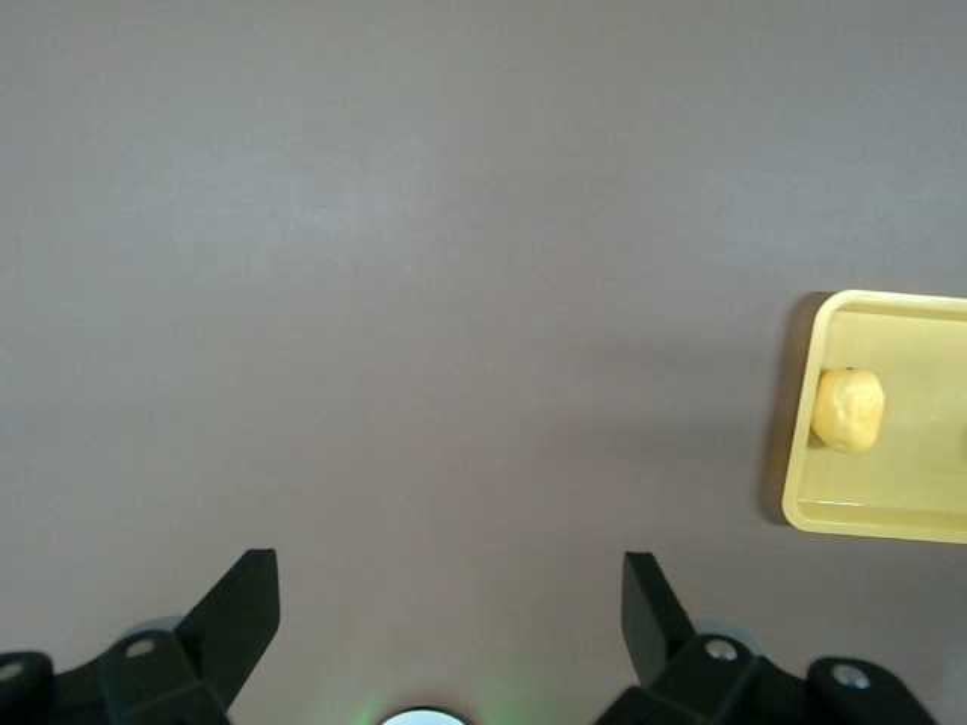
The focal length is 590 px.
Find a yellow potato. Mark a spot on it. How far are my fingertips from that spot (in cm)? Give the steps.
Where the fingertips would meet: at (451, 590), depth: about 16.4 cm
Yellow potato: at (848, 408), depth: about 56.4 cm
Forward = object depth - fingertip depth = 56.4 - 16.4 = 40.0 cm
Right of the fingertips: about 36.0 cm
Down from the fingertips: about -2.4 cm
Straight-line distance = sqrt(forward^2 + right^2 + down^2) = sqrt(40.0^2 + 36.0^2 + (-2.4)^2) = 53.9 cm
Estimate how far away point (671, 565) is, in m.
0.62
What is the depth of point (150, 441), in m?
0.62
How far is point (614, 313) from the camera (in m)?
0.58
